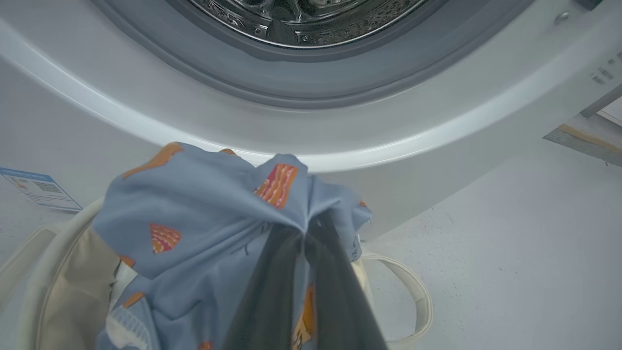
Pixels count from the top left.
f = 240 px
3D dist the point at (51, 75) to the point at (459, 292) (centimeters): 77.6
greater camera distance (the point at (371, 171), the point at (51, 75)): point at (371, 171)
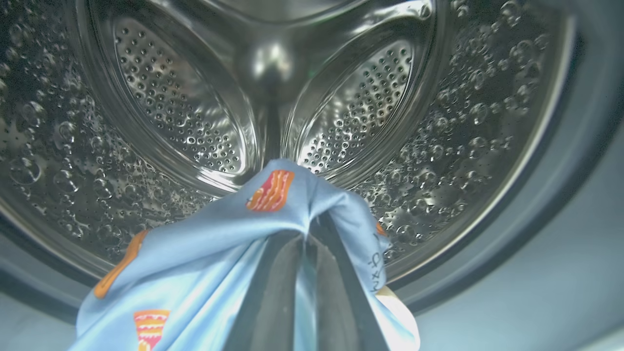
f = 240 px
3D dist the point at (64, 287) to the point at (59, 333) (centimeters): 3.0
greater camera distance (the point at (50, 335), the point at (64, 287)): point at (64, 287)
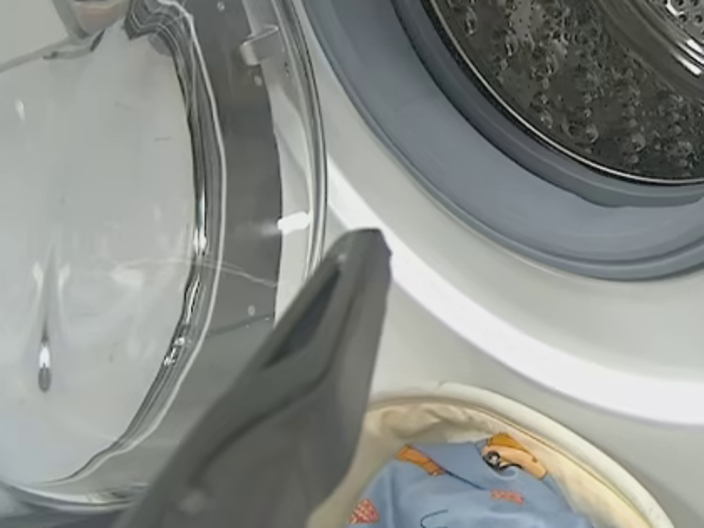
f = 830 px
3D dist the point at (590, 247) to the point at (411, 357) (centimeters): 22.0
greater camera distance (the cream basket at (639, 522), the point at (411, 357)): point at (411, 357)
